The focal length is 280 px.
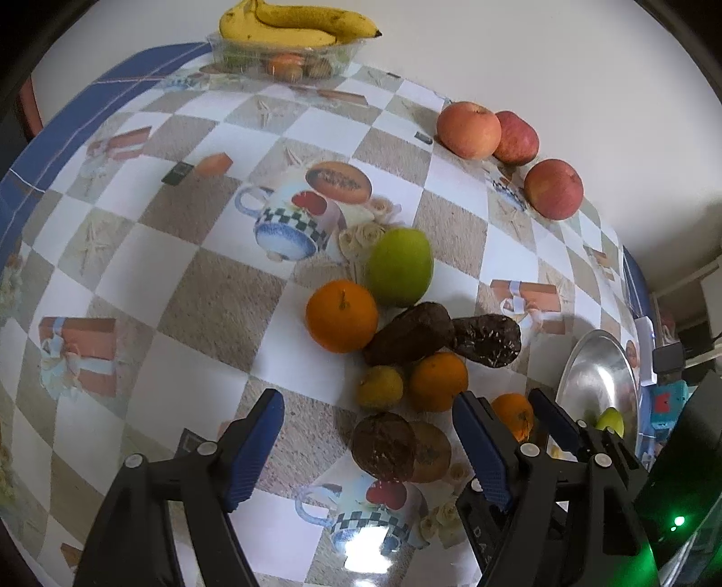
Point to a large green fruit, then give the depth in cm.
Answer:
(400,267), 15.4 cm

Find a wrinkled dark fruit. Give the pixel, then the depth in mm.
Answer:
(488,346), 168 mm

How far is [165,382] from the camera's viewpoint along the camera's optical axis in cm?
12.6

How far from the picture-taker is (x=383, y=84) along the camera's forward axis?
279 millimetres

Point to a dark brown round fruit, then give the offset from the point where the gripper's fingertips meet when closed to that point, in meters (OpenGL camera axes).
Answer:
[384,445], offset (0.009, -0.027, 0.006)

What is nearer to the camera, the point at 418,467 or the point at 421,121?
the point at 418,467

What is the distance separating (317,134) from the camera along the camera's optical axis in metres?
0.21

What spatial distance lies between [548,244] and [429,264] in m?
0.20

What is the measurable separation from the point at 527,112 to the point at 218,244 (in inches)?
17.64

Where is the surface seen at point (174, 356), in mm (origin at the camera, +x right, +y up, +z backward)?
(-111, -23, -132)

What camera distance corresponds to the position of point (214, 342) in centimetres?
14.2

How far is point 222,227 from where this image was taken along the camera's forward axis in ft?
0.53

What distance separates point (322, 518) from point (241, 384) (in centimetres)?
9.1

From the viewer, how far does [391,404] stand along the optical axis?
0.14 meters

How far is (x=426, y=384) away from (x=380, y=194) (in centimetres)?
14.7

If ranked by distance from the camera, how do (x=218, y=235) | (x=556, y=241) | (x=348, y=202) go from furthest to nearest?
(x=556, y=241) > (x=348, y=202) > (x=218, y=235)

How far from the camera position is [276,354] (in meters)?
0.15

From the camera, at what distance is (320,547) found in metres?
0.12

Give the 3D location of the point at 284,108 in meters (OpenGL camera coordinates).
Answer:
(-0.081, 0.206, -0.208)

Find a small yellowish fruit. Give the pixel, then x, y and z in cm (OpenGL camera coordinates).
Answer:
(380, 387), at (0.8, -3.7, -14.1)

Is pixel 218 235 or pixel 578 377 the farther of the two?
pixel 578 377
